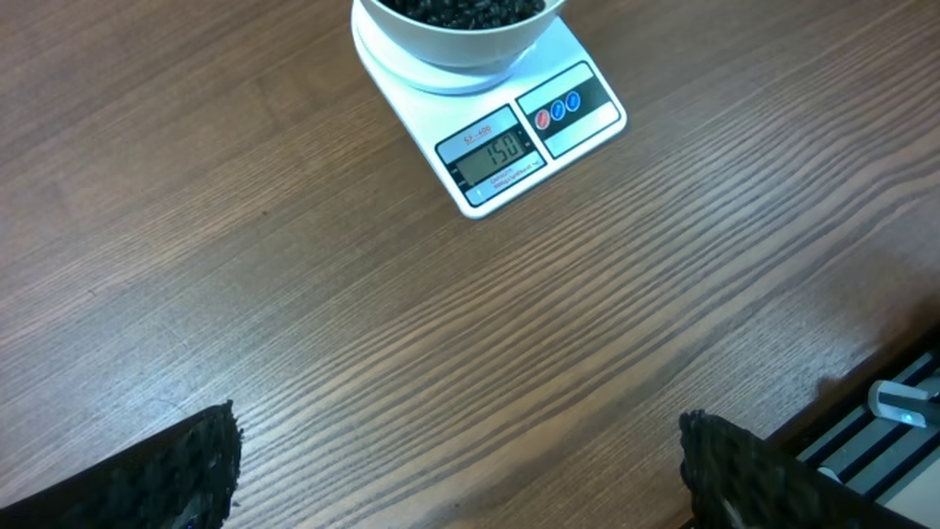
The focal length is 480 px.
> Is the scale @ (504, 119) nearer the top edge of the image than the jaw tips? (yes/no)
yes
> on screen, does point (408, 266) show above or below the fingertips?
above
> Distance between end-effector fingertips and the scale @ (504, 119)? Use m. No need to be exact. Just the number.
0.30
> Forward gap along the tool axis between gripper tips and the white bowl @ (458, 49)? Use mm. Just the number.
252
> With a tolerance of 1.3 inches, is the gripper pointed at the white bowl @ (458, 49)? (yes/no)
no
